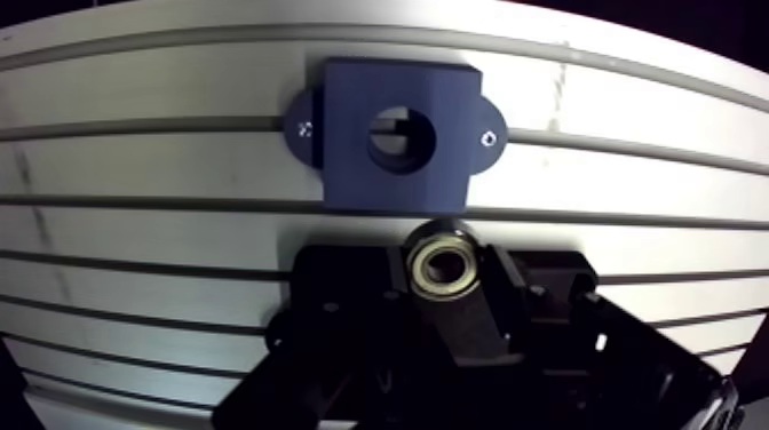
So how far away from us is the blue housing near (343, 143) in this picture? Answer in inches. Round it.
8 inches
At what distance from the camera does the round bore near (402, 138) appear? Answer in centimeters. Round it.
24 centimeters
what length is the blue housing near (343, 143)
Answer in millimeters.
120 millimeters
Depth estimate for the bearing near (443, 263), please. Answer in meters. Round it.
0.18 meters
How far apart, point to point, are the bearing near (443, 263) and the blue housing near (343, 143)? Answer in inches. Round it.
3 inches
